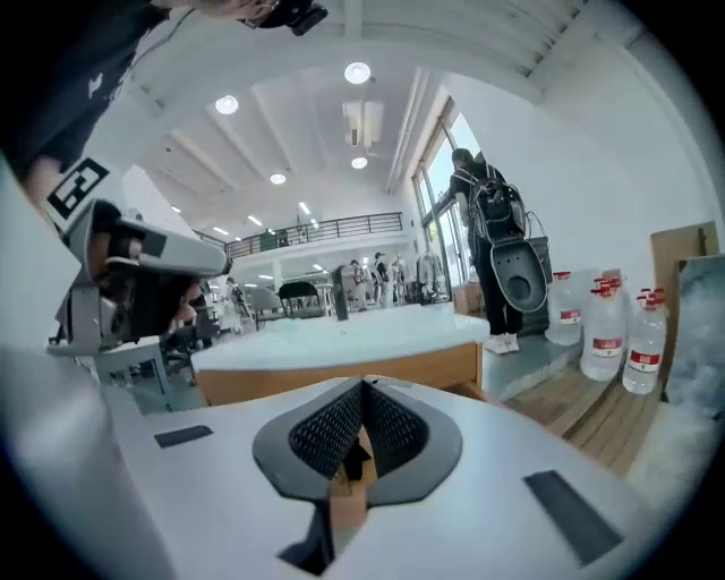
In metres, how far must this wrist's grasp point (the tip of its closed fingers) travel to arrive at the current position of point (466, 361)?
0.239

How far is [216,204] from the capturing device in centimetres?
529.5

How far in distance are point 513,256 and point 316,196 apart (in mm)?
6653

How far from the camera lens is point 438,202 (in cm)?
395.1

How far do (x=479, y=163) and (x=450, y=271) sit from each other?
358.1 centimetres

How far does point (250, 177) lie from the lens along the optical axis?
5.080 metres

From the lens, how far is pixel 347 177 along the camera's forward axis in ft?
19.002

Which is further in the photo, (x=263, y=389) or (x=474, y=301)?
(x=474, y=301)

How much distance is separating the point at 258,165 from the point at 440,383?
7.458 metres

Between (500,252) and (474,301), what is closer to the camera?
(500,252)

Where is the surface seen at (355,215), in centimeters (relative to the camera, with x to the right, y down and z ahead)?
(-30.9, -292.3, 619.7)

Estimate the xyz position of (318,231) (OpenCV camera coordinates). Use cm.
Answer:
(-167.8, -229.4, 615.3)

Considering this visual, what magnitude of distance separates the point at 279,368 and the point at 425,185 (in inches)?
233.63

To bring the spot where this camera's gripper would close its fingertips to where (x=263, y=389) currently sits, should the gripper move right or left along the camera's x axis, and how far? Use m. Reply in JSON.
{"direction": "left", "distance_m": 0.165}

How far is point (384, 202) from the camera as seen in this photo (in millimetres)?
6223

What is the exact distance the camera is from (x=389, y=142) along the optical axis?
4.311 m

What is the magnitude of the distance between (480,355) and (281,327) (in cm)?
58.3

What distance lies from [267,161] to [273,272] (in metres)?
4.114

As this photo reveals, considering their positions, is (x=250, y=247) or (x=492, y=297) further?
(x=250, y=247)

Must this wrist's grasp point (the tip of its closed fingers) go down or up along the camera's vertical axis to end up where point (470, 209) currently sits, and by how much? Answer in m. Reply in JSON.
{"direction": "up", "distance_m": 0.601}

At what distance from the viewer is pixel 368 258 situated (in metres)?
6.730

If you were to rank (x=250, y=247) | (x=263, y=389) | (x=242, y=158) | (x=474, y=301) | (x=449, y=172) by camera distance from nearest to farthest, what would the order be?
(x=263, y=389)
(x=474, y=301)
(x=449, y=172)
(x=242, y=158)
(x=250, y=247)

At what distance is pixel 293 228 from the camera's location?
605.4 cm

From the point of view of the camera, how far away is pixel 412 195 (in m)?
5.253

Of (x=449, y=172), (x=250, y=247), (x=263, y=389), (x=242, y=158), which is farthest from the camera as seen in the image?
(x=250, y=247)

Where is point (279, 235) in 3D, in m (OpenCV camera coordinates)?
(-3.276, -2.233, 6.095)

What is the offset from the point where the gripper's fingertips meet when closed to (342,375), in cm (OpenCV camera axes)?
(-2.5, 7.7, 14.3)
